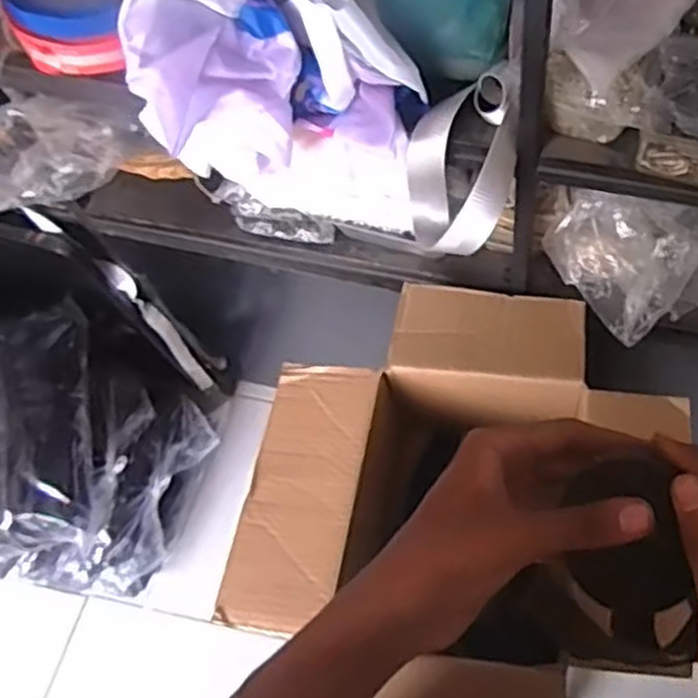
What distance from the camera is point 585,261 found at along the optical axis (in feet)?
2.755

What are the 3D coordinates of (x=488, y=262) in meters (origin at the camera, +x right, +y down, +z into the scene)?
(0.174, -0.107, 0.931)

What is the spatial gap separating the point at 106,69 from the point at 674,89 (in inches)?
21.20

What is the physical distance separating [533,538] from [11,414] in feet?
3.068

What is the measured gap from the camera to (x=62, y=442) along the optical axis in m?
1.218

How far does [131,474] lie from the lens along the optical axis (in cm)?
133.1

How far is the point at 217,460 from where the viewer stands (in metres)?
1.546

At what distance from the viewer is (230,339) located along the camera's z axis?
1564 millimetres

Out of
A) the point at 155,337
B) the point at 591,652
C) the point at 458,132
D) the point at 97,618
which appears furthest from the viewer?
the point at 97,618

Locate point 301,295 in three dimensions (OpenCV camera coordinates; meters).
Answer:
(-0.077, -0.112, 1.564)

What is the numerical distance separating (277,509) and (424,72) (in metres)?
0.455

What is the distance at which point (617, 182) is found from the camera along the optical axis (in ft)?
2.239

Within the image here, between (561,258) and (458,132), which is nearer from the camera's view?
(458,132)

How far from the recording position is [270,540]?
2.754 ft

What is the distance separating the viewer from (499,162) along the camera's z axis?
0.664 m

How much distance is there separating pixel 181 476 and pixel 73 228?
52.3 cm

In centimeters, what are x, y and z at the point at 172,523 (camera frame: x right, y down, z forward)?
(-28.1, 28.9, 148.8)

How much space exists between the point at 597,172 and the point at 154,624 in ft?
3.779

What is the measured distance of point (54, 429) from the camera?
1190mm

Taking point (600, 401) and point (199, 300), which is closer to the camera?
point (600, 401)

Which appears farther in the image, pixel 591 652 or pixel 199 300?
pixel 199 300

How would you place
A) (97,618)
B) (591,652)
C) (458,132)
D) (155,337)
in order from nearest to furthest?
(458,132) < (591,652) < (155,337) < (97,618)

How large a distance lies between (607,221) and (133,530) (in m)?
0.917
